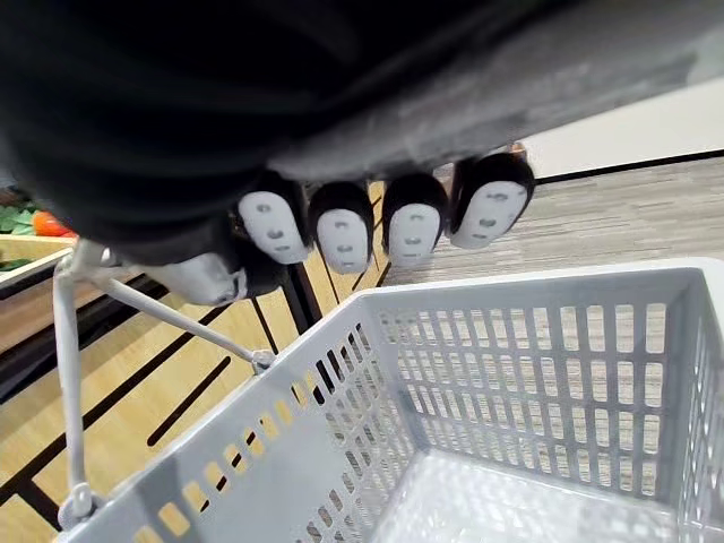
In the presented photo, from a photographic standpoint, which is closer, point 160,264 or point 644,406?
point 160,264

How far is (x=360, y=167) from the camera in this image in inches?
2.69

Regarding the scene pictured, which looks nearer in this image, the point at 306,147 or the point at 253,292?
the point at 306,147

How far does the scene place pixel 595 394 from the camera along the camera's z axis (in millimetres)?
237

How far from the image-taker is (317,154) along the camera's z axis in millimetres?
68

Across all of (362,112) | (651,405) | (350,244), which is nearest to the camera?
(362,112)

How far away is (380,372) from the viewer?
34.1 cm

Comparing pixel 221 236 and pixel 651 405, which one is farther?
pixel 651 405

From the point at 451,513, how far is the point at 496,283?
0.690 ft

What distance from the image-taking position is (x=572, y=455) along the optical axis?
266 millimetres

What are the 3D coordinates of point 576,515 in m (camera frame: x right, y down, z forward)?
(0.171, 0.176, 0.260)

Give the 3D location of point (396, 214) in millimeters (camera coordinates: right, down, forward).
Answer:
(10, -16, 78)

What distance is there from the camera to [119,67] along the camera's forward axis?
47 mm

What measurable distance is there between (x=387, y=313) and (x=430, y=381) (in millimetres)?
76

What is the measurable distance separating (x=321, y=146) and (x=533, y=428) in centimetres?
29.7

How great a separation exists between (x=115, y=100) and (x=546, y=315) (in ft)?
0.828

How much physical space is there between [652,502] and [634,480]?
2.0 cm

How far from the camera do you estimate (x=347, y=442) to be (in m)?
0.292

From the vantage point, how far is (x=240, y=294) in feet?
0.325

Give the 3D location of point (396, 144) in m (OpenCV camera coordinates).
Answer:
(0.008, -0.026, 0.062)

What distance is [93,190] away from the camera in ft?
0.198

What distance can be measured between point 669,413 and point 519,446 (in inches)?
4.50

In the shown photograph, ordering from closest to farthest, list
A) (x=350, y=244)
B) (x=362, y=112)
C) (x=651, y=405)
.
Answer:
(x=362, y=112)
(x=350, y=244)
(x=651, y=405)
